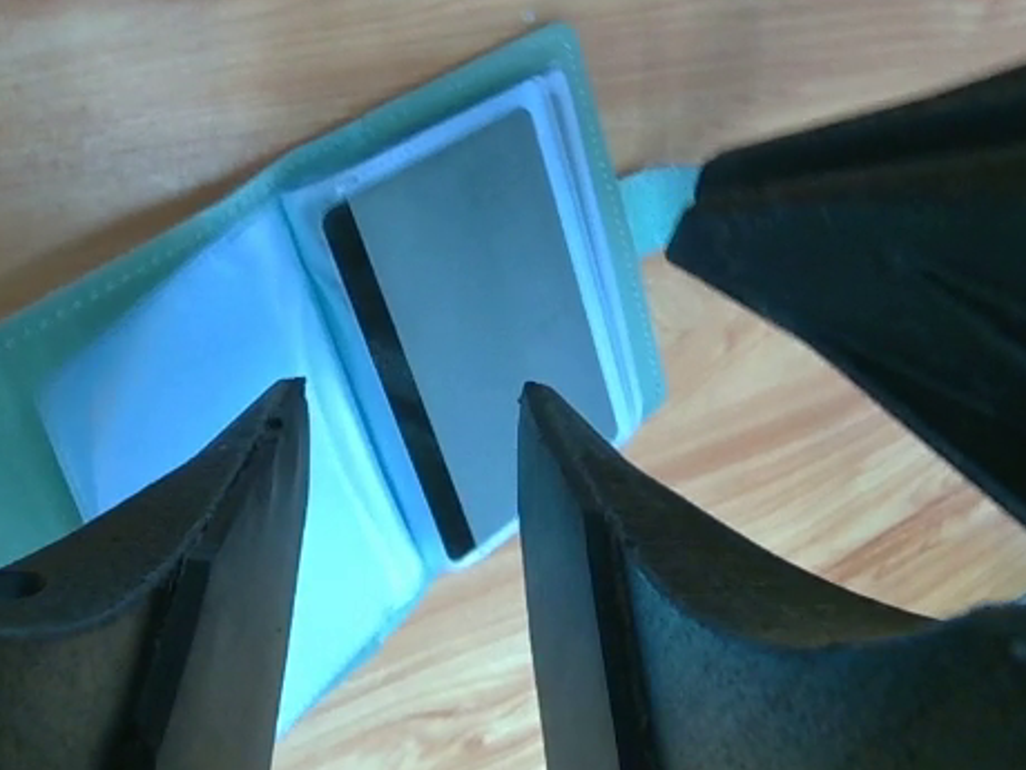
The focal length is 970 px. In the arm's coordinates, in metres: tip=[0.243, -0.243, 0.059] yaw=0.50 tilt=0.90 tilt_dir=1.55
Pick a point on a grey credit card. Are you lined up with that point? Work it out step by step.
Grey credit card: at (451, 251)
Spot straight below the gripper: (288, 350)
Error right in the picture: about 0.034 m
Error up in the picture: about 0.019 m
Picture right, in the arm's axes = (cos(yaw), sin(yaw)) = (cos(0.50), sin(0.50)) = (0.878, 0.479)
Picture up, in the arm's axes = (-sin(yaw), cos(yaw)) = (-0.479, 0.878)
Move = error right * picture right + error up * picture up = 0.034 * (0.878, 0.479) + 0.019 * (-0.479, 0.878) = (0.021, 0.033) m
Goal = tip + move = (0.243, -0.243) + (0.021, 0.033) = (0.264, -0.210) m
Distance to move = sqrt(0.021^2 + 0.033^2) = 0.039 m
Lined up (within 0.02 m)? 0.039 >= 0.02, so no
